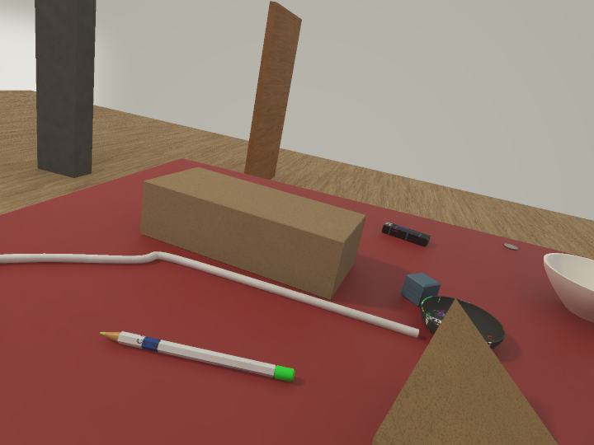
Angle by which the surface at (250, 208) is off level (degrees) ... 2
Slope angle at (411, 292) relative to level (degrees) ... 90
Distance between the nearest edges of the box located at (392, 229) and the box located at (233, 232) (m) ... 0.125
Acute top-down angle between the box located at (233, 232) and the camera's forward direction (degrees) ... 73
